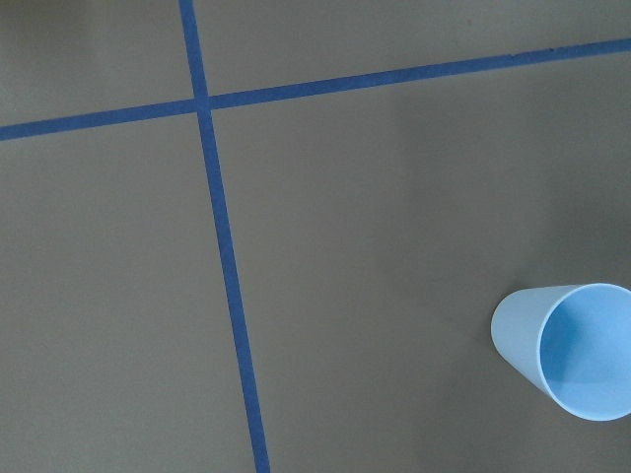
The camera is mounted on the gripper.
i need the depth for pixel <613, 204>
a: 69.6 cm
b: 34.8 cm
-> b
What's the distance to pixel <69, 369> from the camera position?
a: 32.2 cm
b: 53.8 cm
c: 90.1 cm
d: 150.8 cm
-> a
how far away is pixel <72, 196> from the camera in this shot
a: 22.9 cm
b: 32.3 cm
-> b
